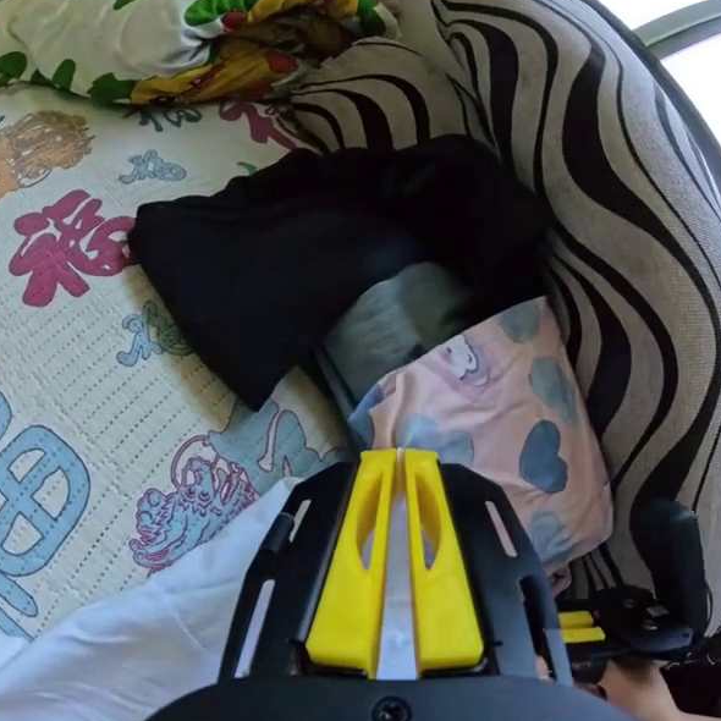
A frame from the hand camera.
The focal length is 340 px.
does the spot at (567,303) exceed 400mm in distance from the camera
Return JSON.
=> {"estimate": false}
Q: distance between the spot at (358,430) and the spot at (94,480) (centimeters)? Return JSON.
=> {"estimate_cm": 17.2}
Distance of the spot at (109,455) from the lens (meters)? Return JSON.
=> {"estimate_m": 0.172}
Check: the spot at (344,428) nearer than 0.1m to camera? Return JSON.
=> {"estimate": false}
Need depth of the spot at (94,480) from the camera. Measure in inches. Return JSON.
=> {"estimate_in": 6.3}
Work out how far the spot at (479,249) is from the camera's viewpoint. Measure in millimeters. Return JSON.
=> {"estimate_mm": 275}
